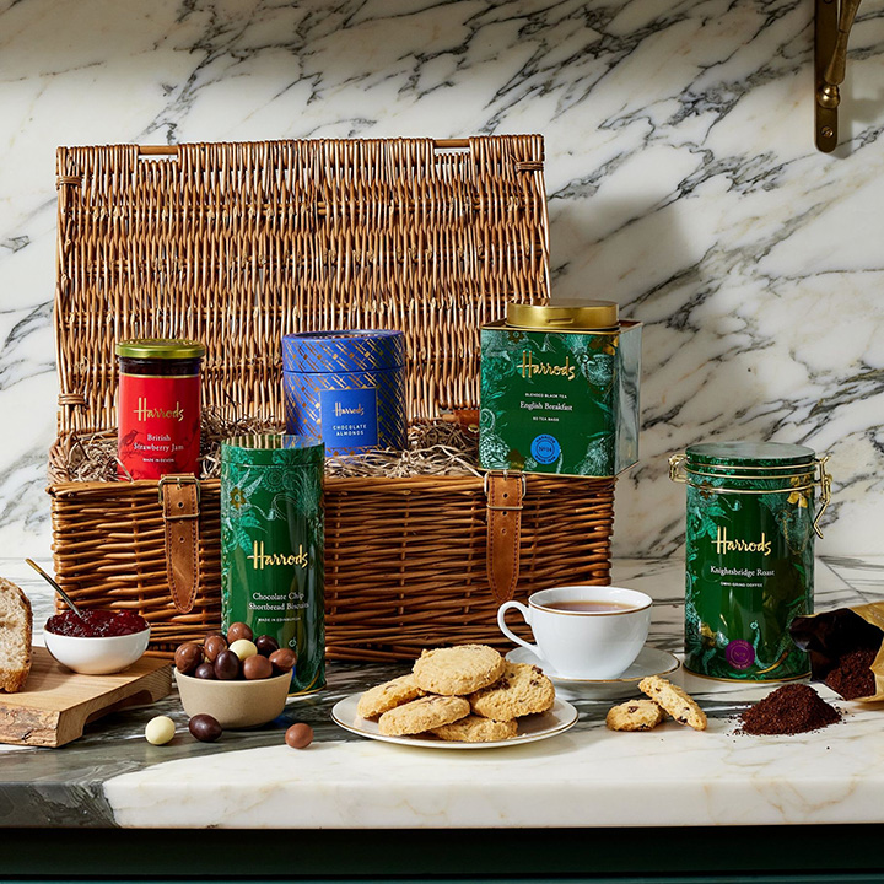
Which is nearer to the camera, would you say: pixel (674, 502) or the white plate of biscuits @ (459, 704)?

The white plate of biscuits @ (459, 704).

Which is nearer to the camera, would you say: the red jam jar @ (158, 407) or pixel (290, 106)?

The red jam jar @ (158, 407).

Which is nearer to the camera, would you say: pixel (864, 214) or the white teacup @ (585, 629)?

The white teacup @ (585, 629).

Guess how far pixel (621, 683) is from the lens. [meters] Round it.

1.29 m.

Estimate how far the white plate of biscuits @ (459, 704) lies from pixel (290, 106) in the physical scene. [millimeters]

707 mm.

